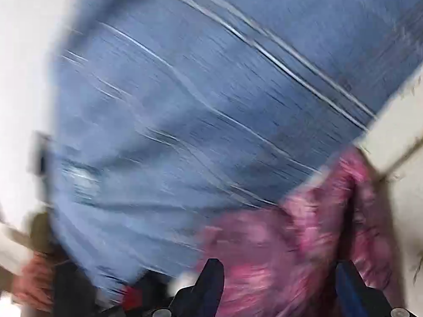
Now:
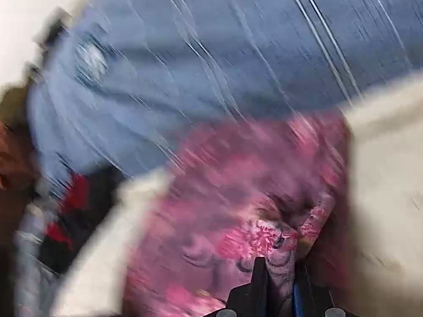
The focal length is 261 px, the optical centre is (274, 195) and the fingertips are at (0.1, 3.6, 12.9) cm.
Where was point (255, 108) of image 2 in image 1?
[257, 179]
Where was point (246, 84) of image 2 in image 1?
[232, 157]
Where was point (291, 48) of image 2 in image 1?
[259, 94]
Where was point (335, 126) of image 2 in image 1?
[357, 167]
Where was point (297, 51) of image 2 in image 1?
[268, 95]
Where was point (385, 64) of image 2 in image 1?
[381, 55]
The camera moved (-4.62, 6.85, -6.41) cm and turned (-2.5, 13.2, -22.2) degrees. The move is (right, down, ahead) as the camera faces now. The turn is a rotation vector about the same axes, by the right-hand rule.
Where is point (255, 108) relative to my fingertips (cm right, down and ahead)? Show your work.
Same point in image 1: (257, 179)
Lens distortion: small
Without the rotation = (257, 179) rotated by (2.5, -13.2, 22.2) degrees = (206, 150)
Shift in x = 206 − 255 = -49 px
Pixels from centre = 206 − 274 = -68 px
Depth = (focal length × move right − pixels from centre × move ahead) / shift = (261 × (-4.62) − (-68) × (-6.41)) / (-49) = (-1205.82 − 435.88) / (-49) = -1641.7 / (-49) = 33.5 cm
Right of the camera ≈ -2.5 cm
Down from the camera ≈ -11.6 cm
From the fingertips = (right, down, depth) − fingertips = (-2.5, -11.6, 33.5) − (0.1, 3.6, 12.9) = (-2.6, -15.2, 20.6) cm
Would closing now pinch that exact spot? no
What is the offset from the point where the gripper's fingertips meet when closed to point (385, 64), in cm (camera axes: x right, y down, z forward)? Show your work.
Same point in image 1: (381, 55)
Lens distortion: too large to triangulate
Depth ≈ 25.4 cm
Right of the camera ≈ 12.9 cm
Down from the camera ≈ -15.2 cm
From the fingertips = (right, down, depth) − fingertips = (12.9, -15.2, 25.4) − (0.1, 3.6, 12.9) = (12.8, -18.8, 12.5) cm
Would closing now pinch that exact spot? no
